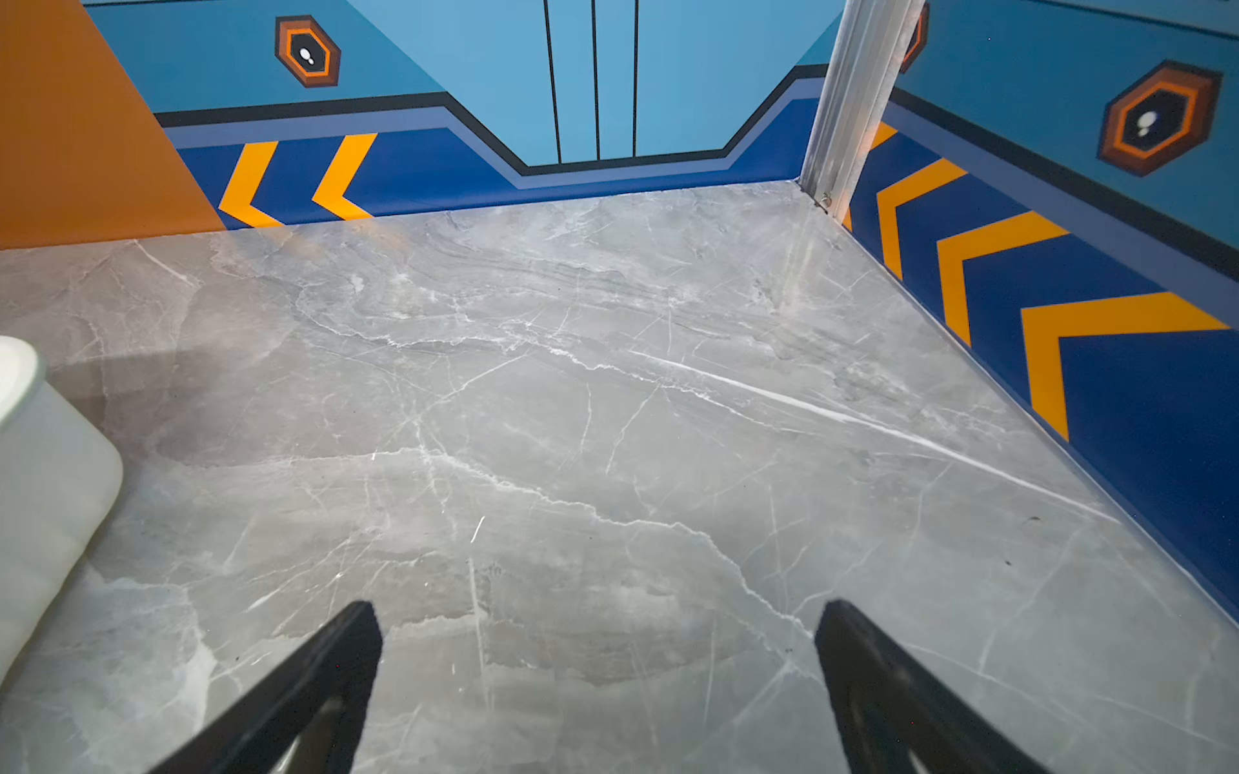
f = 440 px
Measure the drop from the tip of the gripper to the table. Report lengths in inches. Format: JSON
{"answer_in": 3.1}

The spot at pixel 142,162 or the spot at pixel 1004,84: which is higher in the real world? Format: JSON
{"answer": "spot at pixel 1004,84"}

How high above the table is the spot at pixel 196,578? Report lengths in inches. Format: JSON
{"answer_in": 0.0}

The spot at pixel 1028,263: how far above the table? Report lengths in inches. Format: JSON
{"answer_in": 0.9}

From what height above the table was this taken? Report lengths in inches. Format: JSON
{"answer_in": 7.2}

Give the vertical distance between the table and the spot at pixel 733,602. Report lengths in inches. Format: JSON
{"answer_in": 0.0}

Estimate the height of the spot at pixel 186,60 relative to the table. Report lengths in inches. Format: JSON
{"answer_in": 4.3}

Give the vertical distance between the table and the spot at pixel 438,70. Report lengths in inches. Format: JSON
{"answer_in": 3.6}

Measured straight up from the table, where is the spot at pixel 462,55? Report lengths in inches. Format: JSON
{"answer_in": 3.9}

